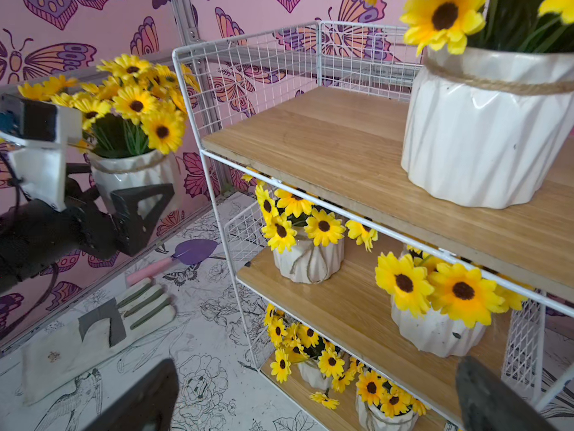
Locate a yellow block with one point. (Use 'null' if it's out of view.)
null
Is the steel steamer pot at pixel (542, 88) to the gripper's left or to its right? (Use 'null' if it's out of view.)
null
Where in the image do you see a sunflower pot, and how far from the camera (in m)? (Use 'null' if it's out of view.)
(133, 174), 0.312 meters
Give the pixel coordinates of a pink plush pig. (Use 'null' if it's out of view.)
null
